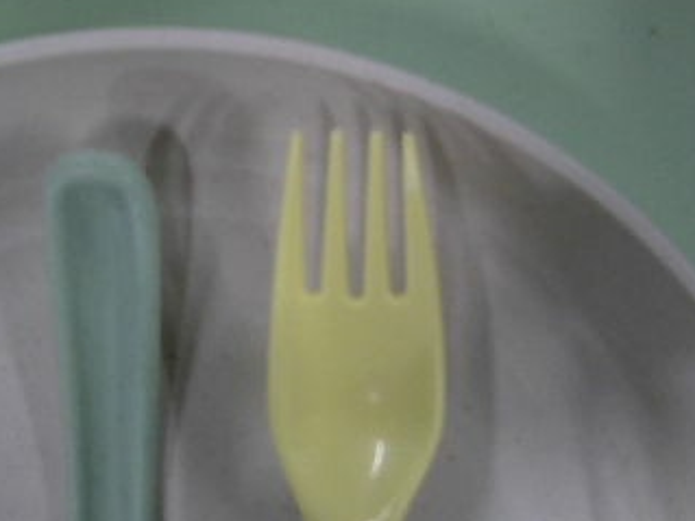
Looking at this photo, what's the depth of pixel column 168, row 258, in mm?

159 millimetres.

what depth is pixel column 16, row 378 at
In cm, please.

16.0 centimetres.

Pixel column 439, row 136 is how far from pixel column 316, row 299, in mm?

30 millimetres.

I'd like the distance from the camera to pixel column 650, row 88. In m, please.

0.168 metres.

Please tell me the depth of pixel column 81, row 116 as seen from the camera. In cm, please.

14.5 centimetres.

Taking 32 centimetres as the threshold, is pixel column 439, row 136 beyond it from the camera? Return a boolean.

False

